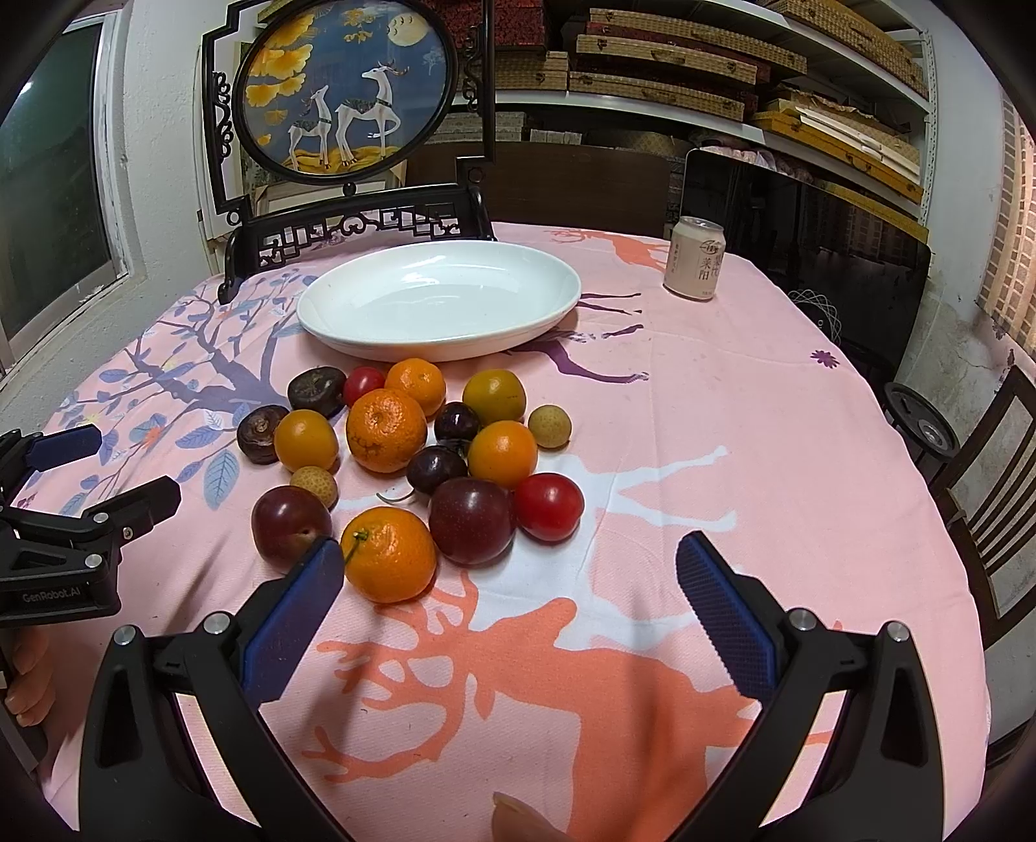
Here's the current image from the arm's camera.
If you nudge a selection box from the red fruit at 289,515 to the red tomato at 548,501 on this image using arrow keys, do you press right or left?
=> right
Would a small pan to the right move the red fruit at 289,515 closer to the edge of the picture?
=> yes
